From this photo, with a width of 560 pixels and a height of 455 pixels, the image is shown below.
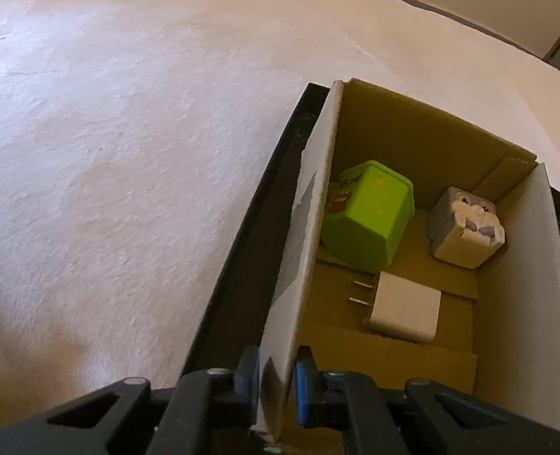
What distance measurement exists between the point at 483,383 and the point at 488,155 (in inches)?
5.74

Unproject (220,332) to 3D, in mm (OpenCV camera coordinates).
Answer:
(-36, 62, 219)

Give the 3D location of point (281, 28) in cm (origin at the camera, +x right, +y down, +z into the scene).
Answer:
(0.1, -21.9, 37.6)

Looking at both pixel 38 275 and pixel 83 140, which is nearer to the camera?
pixel 38 275

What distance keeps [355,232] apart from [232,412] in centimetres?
14.4

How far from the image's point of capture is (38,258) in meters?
0.225

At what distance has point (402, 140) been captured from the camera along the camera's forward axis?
229 mm

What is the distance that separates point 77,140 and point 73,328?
0.157m

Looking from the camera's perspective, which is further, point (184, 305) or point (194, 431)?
point (184, 305)

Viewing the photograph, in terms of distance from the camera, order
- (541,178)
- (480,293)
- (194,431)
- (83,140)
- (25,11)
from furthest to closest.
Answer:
1. (25,11)
2. (83,140)
3. (480,293)
4. (541,178)
5. (194,431)

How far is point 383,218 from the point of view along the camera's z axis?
0.693 feet

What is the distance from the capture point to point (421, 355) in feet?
0.703

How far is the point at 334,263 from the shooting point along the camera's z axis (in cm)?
23.9

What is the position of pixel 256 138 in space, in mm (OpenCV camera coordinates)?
(-18, -70, 294)

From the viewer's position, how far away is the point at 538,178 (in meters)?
0.205

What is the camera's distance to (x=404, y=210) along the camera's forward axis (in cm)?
22.0

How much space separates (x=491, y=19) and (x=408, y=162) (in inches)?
55.27

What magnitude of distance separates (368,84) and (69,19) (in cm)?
38.8

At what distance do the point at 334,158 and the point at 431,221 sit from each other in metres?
0.082

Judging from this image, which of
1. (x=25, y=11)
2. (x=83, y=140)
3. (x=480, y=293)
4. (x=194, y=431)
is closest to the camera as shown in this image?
(x=194, y=431)

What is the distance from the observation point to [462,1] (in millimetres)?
1129

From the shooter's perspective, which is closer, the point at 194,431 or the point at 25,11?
the point at 194,431

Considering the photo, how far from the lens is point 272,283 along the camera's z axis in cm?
23.8
